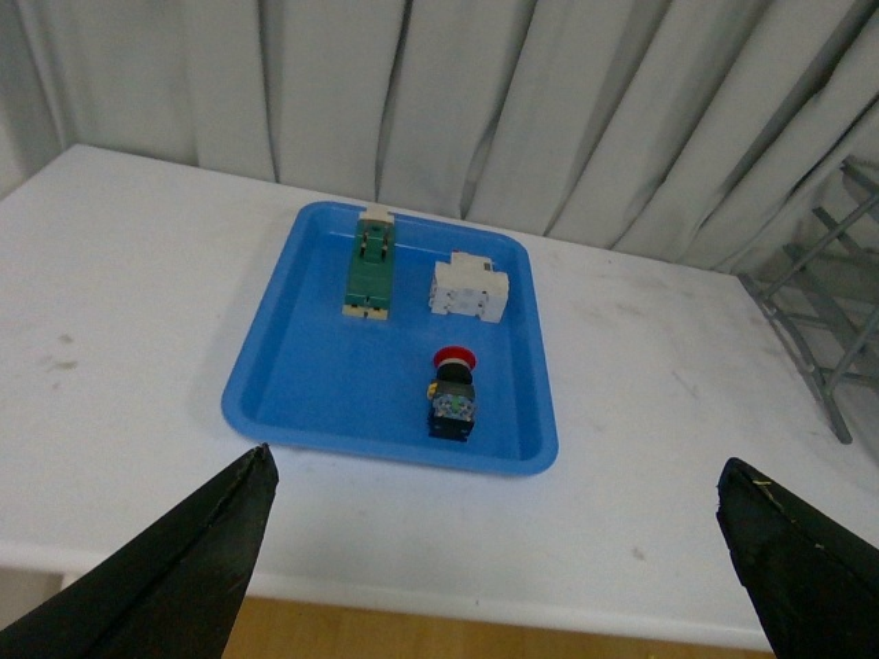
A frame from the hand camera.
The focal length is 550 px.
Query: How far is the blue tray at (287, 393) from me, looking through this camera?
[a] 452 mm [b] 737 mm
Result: a
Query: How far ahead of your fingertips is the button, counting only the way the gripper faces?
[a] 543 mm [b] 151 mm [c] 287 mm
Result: c
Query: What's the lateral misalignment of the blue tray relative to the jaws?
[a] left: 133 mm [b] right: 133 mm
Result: a
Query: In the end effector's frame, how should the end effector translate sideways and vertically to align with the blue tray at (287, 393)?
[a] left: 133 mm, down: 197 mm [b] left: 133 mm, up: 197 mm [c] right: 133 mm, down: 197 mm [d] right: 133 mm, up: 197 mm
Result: a
